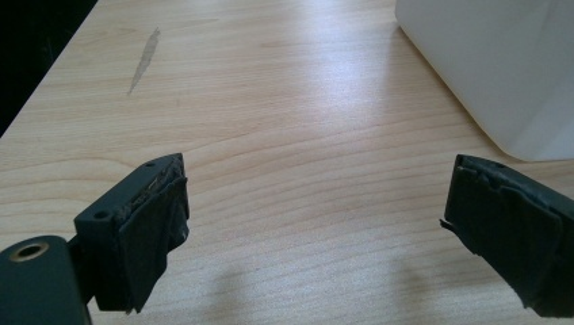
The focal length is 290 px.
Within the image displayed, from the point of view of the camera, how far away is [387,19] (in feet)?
0.785

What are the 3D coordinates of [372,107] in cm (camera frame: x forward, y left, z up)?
(17.3, -5.1, 3.2)

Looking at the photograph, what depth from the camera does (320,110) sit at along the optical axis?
17.4 cm

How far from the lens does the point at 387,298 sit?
0.107 m

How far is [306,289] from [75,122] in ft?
0.562

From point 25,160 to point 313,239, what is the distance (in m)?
0.165

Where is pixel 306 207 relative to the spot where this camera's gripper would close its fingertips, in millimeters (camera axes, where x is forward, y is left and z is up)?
(19, 1, -13)

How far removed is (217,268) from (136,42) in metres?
0.210

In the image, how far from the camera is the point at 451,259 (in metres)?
0.114

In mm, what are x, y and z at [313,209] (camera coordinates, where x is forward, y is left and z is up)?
(132, -12, -21)

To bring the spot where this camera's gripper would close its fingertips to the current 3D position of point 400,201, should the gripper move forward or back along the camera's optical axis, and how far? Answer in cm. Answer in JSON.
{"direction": "forward", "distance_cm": 1.9}

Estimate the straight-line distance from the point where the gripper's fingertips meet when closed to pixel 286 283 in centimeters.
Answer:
4.0

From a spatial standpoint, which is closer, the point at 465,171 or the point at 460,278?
the point at 465,171

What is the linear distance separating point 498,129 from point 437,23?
7.4 centimetres

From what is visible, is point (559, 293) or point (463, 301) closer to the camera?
point (559, 293)

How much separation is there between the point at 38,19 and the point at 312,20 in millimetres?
1017

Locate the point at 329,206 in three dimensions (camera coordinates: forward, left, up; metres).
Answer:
(0.133, -0.019, -0.020)

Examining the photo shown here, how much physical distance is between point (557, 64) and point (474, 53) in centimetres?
4.4

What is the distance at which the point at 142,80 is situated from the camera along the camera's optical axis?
0.672 feet

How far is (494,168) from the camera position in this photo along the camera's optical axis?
0.078m

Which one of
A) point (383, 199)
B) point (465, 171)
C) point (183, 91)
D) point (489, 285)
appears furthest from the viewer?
point (183, 91)

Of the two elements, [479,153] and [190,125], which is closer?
[479,153]

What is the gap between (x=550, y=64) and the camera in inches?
4.28

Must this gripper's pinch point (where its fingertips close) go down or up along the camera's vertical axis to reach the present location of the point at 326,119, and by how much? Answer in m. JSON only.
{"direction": "up", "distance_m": 0.032}

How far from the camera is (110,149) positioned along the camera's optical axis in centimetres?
16.3

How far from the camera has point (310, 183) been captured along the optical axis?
0.463ft

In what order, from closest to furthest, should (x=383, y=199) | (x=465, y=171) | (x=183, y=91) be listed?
(x=465, y=171)
(x=383, y=199)
(x=183, y=91)
